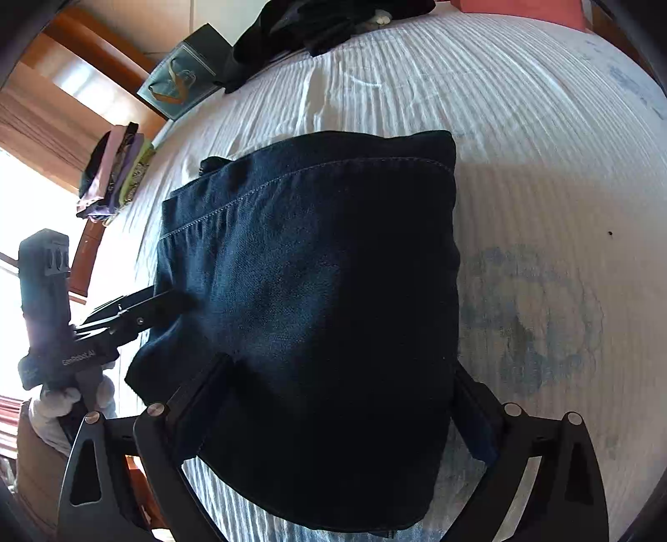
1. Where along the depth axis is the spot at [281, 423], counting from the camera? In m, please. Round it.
~0.09m
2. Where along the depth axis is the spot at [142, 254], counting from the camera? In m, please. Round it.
~0.32m
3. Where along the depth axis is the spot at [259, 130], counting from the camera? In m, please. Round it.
~0.26m
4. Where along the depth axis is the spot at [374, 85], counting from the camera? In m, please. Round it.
~0.20m
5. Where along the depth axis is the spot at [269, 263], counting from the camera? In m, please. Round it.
~0.11m
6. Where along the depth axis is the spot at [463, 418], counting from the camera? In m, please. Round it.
~0.08m
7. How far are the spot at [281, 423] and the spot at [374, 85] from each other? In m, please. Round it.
~0.29m
